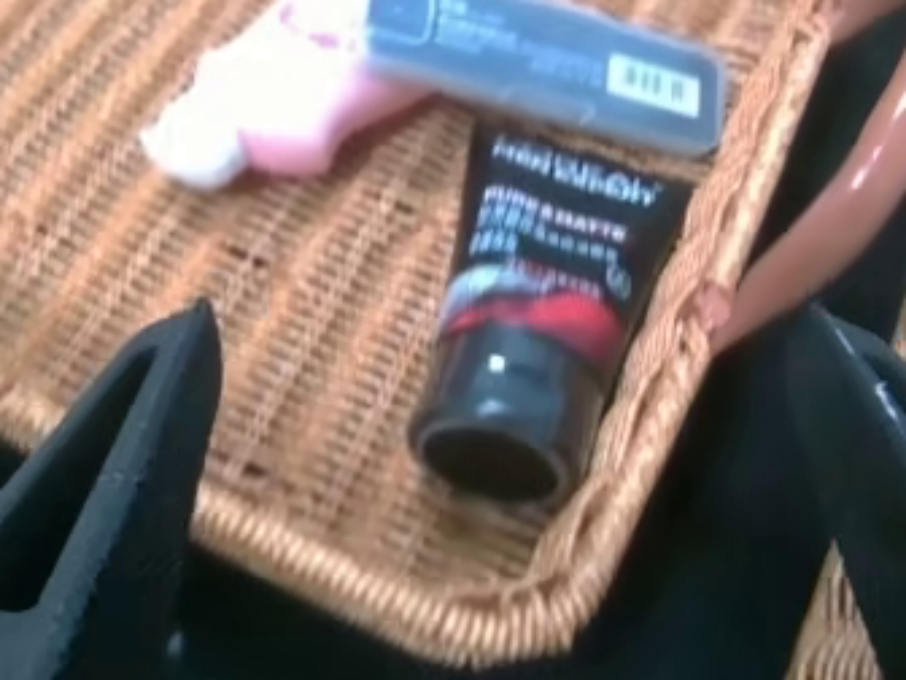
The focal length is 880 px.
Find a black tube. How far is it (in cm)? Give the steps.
Location: (570, 219)
Edge pixels: (445, 299), (624, 351)
Span in pixels = √((624 − 445)² + (351 − 299)²) = 186 px
Physical span ≈ 5.0 cm
Distance = focal length × physical span / span in pixels = 880 × 5.0 / 186 = 23.7 cm
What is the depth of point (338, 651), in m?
0.244
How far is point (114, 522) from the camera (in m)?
0.093
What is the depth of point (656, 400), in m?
0.207
